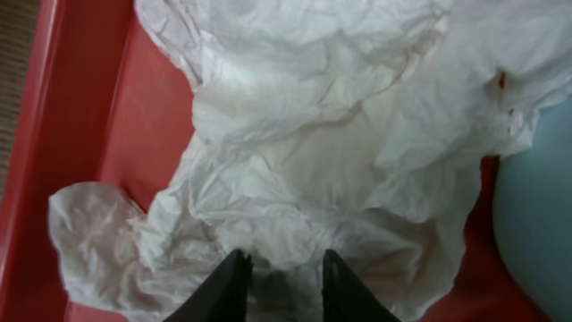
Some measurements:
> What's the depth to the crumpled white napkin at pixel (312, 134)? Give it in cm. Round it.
Its depth is about 10 centimeters.
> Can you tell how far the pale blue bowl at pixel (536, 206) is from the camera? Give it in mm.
I'd estimate 84 millimeters.
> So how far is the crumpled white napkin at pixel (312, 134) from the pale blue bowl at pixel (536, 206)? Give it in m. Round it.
Around 0.07 meters, point to point.
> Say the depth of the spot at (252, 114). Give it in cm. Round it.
9 centimeters.
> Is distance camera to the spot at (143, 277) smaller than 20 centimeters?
Yes
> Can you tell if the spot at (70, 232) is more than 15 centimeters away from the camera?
No
